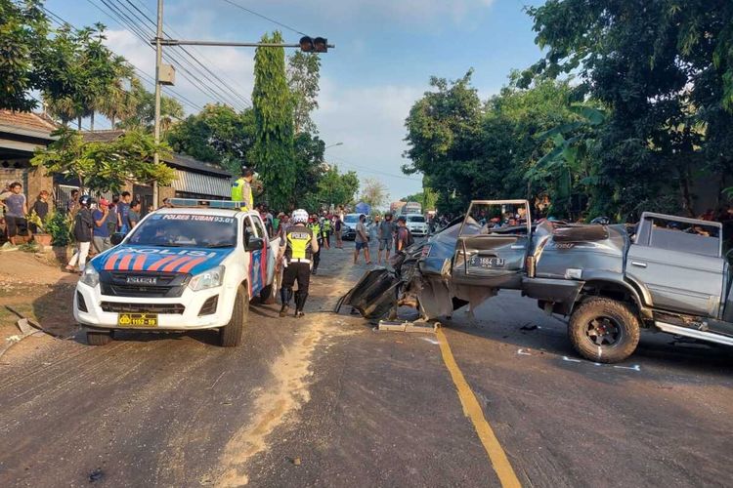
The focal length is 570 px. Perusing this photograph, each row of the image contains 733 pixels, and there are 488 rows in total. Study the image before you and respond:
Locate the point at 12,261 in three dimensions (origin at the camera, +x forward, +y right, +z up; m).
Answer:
(12.11, -7.54, -0.36)

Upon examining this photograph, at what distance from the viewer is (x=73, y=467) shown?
12.5ft

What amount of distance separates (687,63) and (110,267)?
45.2 ft

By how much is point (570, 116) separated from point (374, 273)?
23.4 metres

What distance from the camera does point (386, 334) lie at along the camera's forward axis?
8.12m

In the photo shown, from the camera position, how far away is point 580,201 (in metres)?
23.8

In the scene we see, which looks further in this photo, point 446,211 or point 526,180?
point 446,211

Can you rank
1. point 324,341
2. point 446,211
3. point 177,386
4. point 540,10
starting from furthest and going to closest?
point 446,211 → point 540,10 → point 324,341 → point 177,386

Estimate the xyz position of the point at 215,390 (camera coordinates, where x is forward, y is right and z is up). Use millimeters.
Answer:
(5414, -1437, -1400)

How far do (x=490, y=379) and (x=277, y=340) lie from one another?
9.77ft

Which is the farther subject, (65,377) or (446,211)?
(446,211)

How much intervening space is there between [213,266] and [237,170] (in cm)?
3372

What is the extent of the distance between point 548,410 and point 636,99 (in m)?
11.7

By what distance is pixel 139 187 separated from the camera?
25297mm

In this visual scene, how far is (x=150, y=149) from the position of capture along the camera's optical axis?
43.2 ft

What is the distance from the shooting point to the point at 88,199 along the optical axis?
12.3m

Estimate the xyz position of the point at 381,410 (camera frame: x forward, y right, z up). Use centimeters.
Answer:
(495, 13, -145)

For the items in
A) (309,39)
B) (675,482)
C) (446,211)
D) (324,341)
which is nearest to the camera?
(675,482)

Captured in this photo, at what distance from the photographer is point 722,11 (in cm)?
1169

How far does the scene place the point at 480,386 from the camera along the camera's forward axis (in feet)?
18.9

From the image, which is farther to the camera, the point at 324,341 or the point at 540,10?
the point at 540,10

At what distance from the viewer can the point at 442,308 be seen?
8312mm

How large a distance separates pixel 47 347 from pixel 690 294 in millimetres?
7807
